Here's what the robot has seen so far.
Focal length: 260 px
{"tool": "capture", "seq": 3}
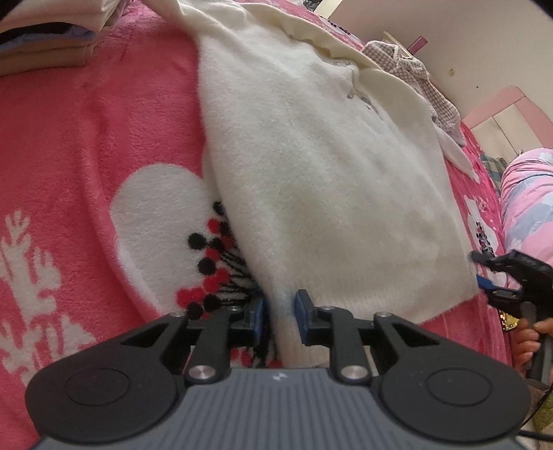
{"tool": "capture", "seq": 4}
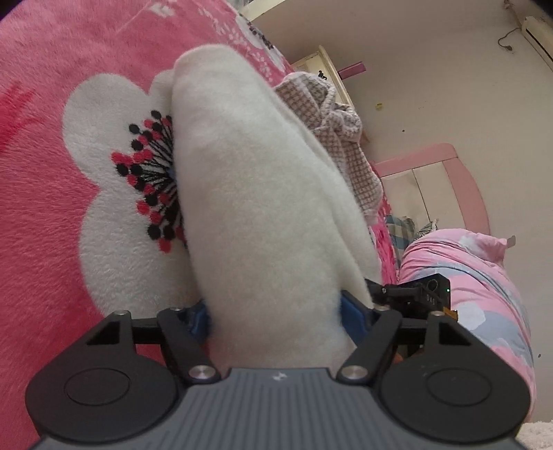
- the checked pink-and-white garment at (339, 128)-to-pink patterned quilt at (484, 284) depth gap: 16.6 centimetres
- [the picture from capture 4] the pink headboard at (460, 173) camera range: 112.9 centimetres
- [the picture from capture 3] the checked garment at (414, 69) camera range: 56.0 centimetres
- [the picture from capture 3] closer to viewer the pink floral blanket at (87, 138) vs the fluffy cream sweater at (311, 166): the pink floral blanket
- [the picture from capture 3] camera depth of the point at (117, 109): 14.7 centimetres
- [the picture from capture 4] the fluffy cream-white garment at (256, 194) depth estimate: 13.4 centimetres
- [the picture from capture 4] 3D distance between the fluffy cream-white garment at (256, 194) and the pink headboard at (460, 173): 145.4 centimetres
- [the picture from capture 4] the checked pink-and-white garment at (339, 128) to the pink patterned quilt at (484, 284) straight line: 67.8 centimetres
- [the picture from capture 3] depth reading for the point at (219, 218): 15.8 centimetres
